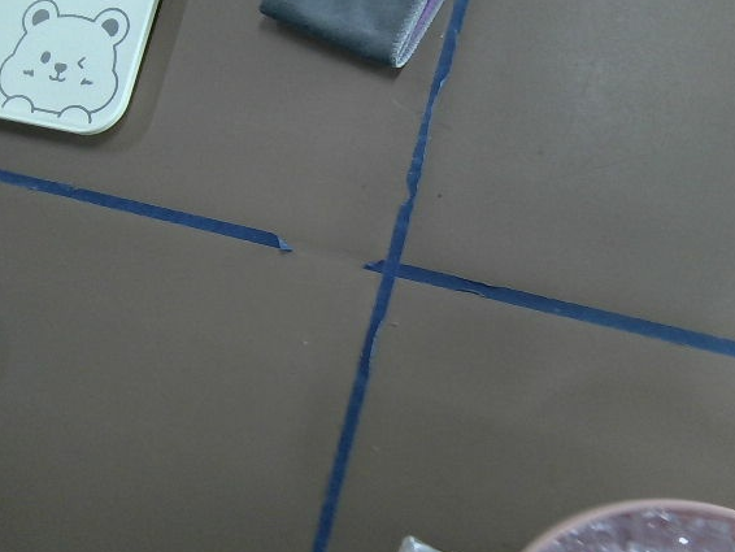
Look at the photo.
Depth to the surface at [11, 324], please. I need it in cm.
47.1 cm
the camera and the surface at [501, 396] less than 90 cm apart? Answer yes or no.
yes
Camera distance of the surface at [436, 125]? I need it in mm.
434 mm
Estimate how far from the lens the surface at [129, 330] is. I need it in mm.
455 mm
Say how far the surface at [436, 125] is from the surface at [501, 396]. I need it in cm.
19.8 cm
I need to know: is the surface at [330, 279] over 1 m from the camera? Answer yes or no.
no
